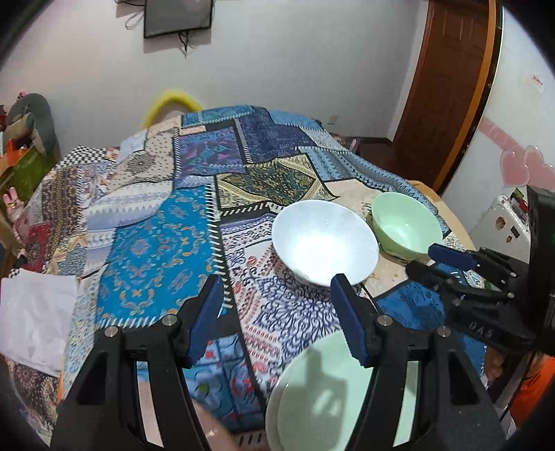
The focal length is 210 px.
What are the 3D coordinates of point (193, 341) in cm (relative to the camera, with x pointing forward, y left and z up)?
(6.7, 3.2, -4.5)

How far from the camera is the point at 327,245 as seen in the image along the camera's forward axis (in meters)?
0.316

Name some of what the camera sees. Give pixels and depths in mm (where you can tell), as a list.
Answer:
- wooden door [447,87]
- green bowl [406,224]: 355 mm
- patchwork tablecloth [156,243]: 294 mm
- white bowl [324,241]: 319 mm
- green plate [322,399]: 156 mm

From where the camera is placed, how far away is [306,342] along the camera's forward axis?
0.671 ft

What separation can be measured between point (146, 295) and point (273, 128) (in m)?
0.558

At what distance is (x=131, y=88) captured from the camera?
0.873 meters

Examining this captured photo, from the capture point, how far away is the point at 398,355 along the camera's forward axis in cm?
5.4

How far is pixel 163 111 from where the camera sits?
1073 millimetres

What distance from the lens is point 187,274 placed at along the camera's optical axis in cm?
27.0

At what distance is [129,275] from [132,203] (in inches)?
9.08

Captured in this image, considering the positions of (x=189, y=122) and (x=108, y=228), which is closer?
(x=108, y=228)

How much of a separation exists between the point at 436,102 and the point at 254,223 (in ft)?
6.871

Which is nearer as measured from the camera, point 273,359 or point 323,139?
point 273,359

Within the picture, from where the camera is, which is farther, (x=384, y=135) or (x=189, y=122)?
(x=384, y=135)

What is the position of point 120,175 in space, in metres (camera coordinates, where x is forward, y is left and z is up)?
(0.488, 0.462, 0.144)

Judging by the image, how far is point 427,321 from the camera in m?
0.226

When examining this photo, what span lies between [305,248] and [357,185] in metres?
0.257

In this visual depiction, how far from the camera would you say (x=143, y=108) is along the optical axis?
3.317 ft
